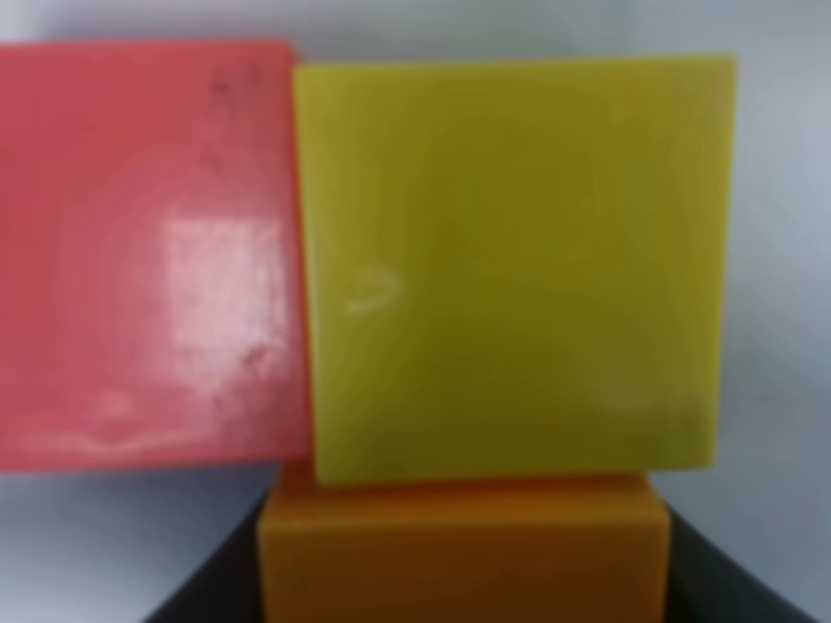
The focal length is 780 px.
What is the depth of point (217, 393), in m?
0.094
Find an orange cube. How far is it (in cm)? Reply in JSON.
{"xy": [461, 550], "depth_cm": 8.6}
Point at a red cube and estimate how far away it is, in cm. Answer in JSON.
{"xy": [149, 247], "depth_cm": 9.1}
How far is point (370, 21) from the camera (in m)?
0.105
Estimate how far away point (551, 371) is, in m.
0.085
